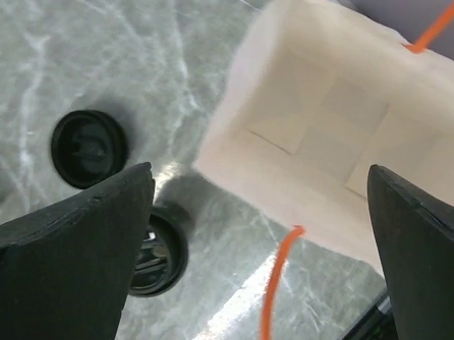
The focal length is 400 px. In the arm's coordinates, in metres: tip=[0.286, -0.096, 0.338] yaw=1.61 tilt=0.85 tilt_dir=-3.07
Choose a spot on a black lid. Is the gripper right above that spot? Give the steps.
Black lid: pixel (89, 151)
Where the gripper would land: (281, 134)
Error right in the image ≈ -0.223 m
Error up in the image ≈ -0.017 m
Image right, in the arm's axes = (cos(yaw), sin(yaw)) = (cos(1.61), sin(1.61)) = (-0.039, 0.999)
Image up, in the arm's axes = (-sin(yaw), cos(yaw)) = (-0.999, -0.039)
Move = error right * image right + error up * image up = -0.223 * (-0.039, 0.999) + (-0.017) * (-0.999, -0.039) = (0.026, -0.222) m
Goal = tip + move = (0.286, -0.096) + (0.026, -0.222) = (0.312, -0.318) m
Length of the move = sqrt(0.026^2 + (-0.222)^2) = 0.224 m
Lined up (within 0.02 m)? 0.224 >= 0.02, so no
